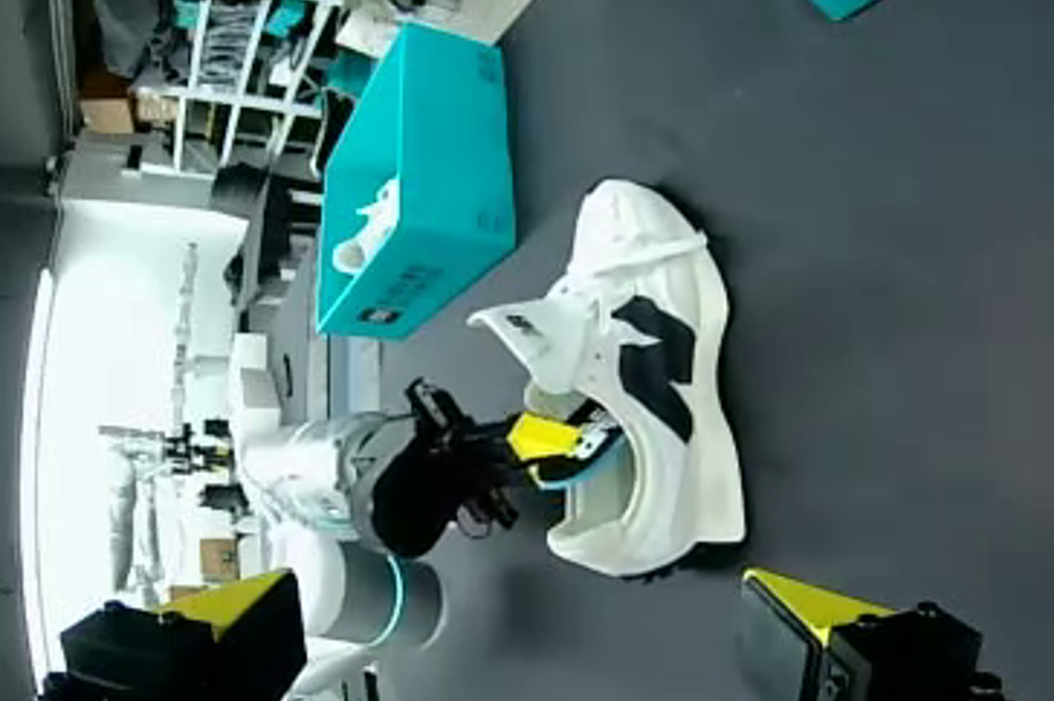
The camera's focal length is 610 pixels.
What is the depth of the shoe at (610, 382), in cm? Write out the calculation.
True size ≈ 13.5 cm
Edges: (530, 411), (718, 345)
Size in the image = sqrt((718 - 530)^2 + (411 - 345)^2) = 199 px
Distance from the camera = focal length * true size / size in the image = 610 * 13.5 / 199 = 41.4 cm
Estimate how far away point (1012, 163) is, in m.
0.227
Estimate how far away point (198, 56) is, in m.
3.128
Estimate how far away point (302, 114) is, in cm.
401.5
